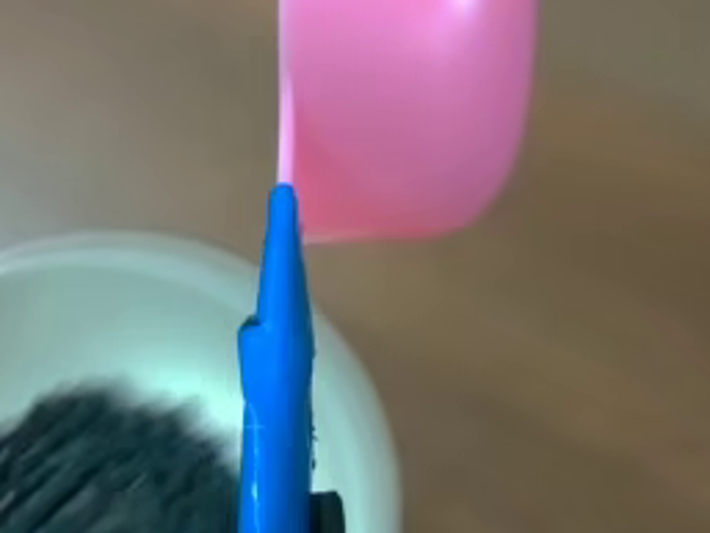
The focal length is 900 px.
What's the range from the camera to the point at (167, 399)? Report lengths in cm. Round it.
31
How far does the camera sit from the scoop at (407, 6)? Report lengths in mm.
120
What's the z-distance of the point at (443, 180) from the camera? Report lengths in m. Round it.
0.13
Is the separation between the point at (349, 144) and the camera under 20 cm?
yes
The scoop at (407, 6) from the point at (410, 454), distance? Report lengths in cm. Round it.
26
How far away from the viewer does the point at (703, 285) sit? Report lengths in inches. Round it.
16
